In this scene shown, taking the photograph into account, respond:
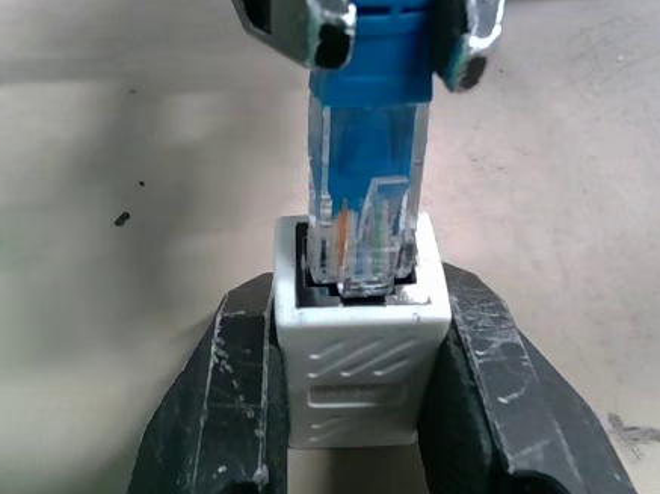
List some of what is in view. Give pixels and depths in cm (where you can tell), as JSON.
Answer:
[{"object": "white coupler", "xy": [354, 363], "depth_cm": 7.7}, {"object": "clear plug", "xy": [363, 218]}]

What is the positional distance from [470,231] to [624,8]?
4.06 inches

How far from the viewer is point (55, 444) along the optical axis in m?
0.089

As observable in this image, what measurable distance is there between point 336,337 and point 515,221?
0.063 metres

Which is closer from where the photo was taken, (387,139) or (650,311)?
(387,139)

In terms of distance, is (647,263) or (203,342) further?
(647,263)

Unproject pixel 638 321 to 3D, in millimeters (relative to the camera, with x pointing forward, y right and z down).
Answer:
(108, 54, 13)

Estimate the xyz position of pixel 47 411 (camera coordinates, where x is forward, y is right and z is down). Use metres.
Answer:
(0.092, -0.045, 0.026)

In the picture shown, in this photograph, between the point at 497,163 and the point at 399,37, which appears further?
the point at 497,163

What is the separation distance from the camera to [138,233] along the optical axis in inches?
4.61

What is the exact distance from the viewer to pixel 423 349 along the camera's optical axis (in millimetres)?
75

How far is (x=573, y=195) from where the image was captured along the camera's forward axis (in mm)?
128

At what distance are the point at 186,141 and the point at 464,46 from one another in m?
0.088

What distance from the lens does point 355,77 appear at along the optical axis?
0.064 metres

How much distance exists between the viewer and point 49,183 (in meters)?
0.124

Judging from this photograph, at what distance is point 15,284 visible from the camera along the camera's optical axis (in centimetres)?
10.6

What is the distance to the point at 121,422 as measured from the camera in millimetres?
92

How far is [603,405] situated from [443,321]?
0.042m
